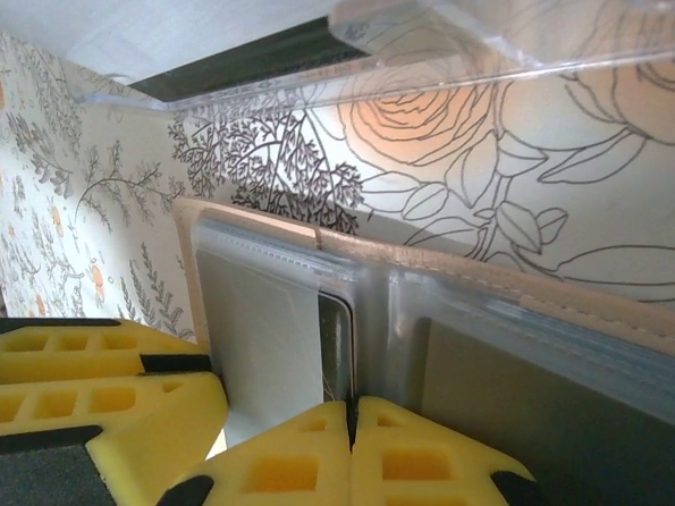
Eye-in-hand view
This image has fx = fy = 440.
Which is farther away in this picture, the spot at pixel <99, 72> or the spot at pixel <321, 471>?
The spot at pixel <99, 72> is further away.
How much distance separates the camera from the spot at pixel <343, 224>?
Close to 3.8 in.
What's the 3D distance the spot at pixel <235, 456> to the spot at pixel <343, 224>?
About 2.0 in.
